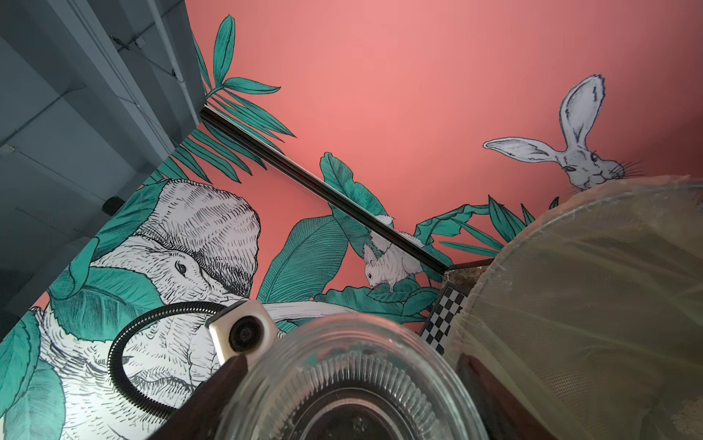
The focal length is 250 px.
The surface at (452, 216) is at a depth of 0.656 m.
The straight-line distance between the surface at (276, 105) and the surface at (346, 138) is 0.200 m.
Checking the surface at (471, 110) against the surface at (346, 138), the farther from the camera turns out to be the surface at (346, 138).
